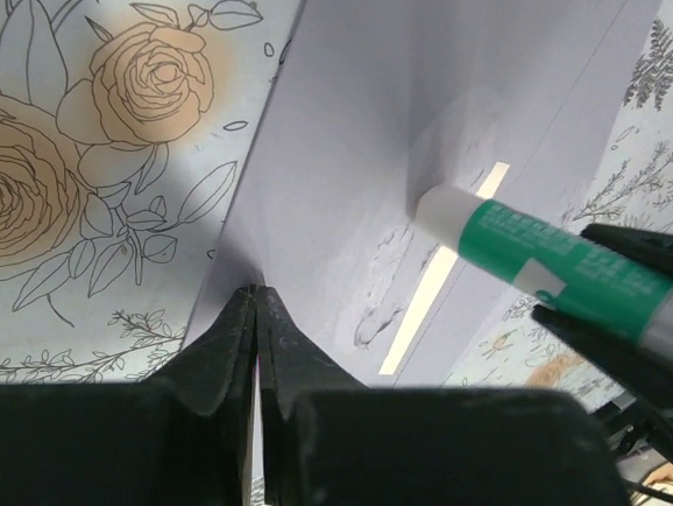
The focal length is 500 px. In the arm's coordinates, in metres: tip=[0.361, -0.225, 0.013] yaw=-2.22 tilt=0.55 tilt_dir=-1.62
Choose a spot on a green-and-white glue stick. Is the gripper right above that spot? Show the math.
Green-and-white glue stick: at (589, 283)
Where the gripper would land: (253, 289)
Error right in the image ≈ 0.058 m
Error up in the image ≈ 0.024 m
Image right, in the arm's axes = (cos(yaw), sin(yaw)) = (cos(-2.22), sin(-2.22)) = (-0.605, -0.797)
Image up, in the arm's axes = (-sin(yaw), cos(yaw)) = (0.797, -0.605)
Move = error right × image right + error up × image up = 0.058 × (-0.605, -0.797) + 0.024 × (0.797, -0.605) = (-0.016, -0.061) m
New position = tip + move = (0.361, -0.225) + (-0.016, -0.061) = (0.345, -0.286) m
Distance to move = √((-0.016)² + (-0.061)²) = 0.063 m
Lined up (within 0.02 m)? 0.063 ≥ 0.02, so no
